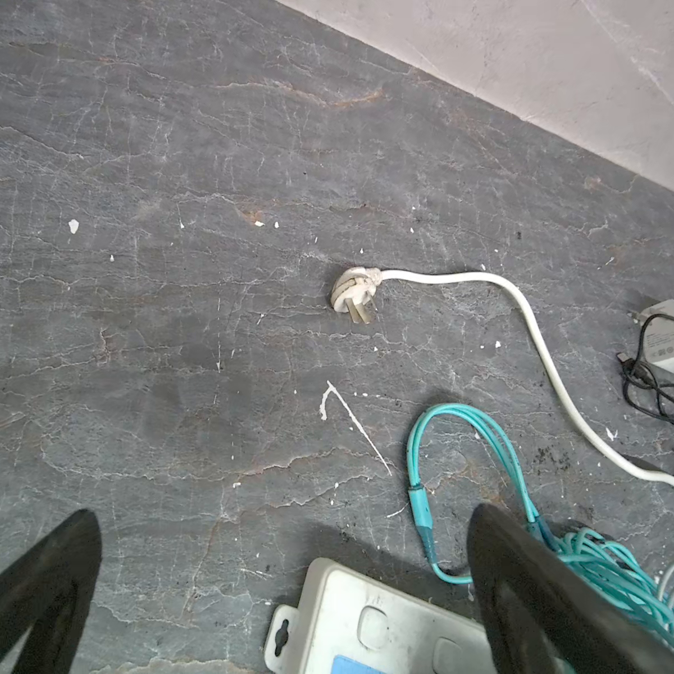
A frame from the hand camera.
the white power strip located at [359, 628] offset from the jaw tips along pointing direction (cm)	4.0
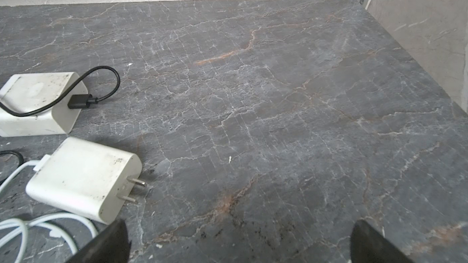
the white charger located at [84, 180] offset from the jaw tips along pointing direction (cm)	5.7
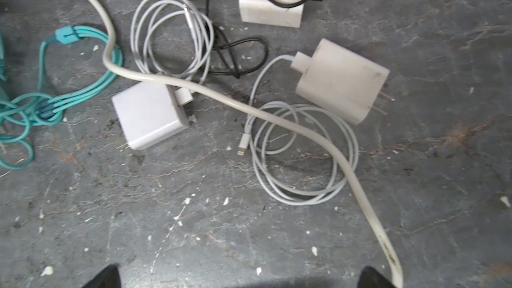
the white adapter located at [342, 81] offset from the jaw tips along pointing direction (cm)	12.9
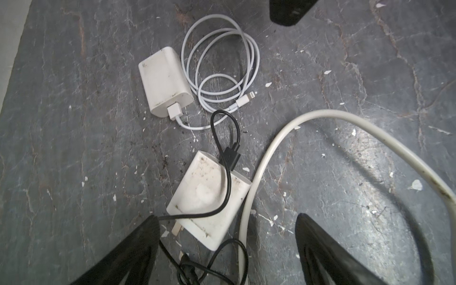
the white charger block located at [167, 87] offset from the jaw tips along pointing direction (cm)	10.9
